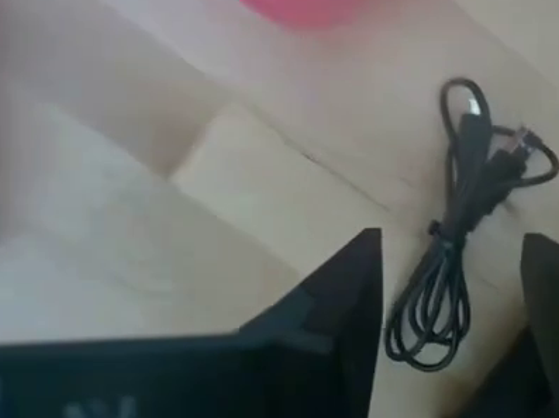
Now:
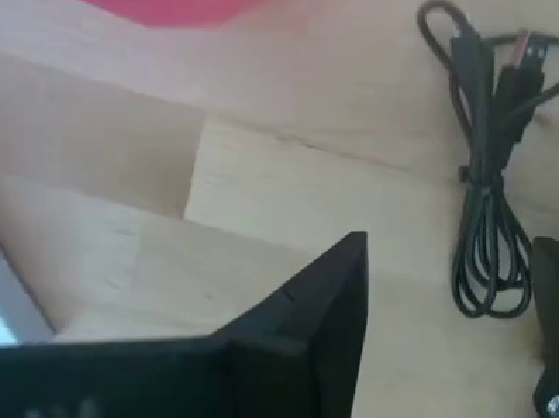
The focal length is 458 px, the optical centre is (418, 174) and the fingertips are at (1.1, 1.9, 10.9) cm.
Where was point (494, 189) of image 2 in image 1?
[456, 246]
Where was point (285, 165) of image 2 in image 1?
[281, 167]
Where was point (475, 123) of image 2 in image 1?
[460, 185]
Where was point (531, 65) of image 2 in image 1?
[520, 156]
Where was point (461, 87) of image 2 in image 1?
[455, 157]
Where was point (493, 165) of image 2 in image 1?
[462, 226]
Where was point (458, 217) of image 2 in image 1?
[414, 265]
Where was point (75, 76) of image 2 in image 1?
[131, 23]
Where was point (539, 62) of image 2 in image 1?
[526, 156]
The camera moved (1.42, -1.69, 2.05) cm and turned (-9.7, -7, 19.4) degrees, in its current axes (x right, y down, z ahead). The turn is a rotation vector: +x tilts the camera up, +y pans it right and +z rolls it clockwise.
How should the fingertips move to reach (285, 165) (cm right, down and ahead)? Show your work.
Same point in image 1: (281, 167)
Lens distortion: small
Corrected for the turn = (281, 167) rotated by (9.7, 7, -19.4) degrees = (331, 127)
Parallax in x = 331 - 285 = 46 px
Pixels from centre = 331 - 418 = -87 px
Depth = (focal length * move right - pixels from centre * move ahead) / parallax = (458 * 1.42 - (-87) * 2.05) / 46 = (650.36 - (-178.35)) / 46 = 828.71 / 46 = 18.0 cm
Right of the camera = (x - centre x) * depth / focal length = (285 - 418) * 18.0 / 458 = -5.2 cm
Down from the camera = (y - centre y) * depth / focal length = (165 - 174) * 18.0 / 458 = -0.4 cm
Offset = (right, down, depth) - fingertips = (-5.2, -0.4, 18.0) - (1.1, 1.9, 10.9) = (-6.3, -2.3, 7.1) cm
Would closing now pinch that exact spot? no
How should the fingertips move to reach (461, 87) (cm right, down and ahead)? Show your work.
Same point in image 1: (455, 157)
Lens distortion: small
Corrected for the turn = (455, 157) rotated by (9.7, 7, -19.4) degrees = (491, 57)
Parallax in x = 491 - 461 = 30 px
Pixels from centre = 491 - 418 = 73 px
Depth = (focal length * move right - pixels from centre * move ahead) / parallax = (458 * 1.42 - 73 * 2.05) / 30 = (650.36 - 149.65) / 30 = 500.71 / 30 = 16.7 cm
Right of the camera = (x - centre x) * depth / focal length = (461 - 418) * 16.7 / 458 = 1.6 cm
Down from the camera = (y - centre y) * depth / focal length = (87 - 174) * 16.7 / 458 = -3.2 cm
Offset = (right, down, depth) - fingertips = (1.6, -3.2, 16.7) - (1.1, 1.9, 10.9) = (0.5, -5.1, 5.8) cm
Would closing now pinch that exact spot? no
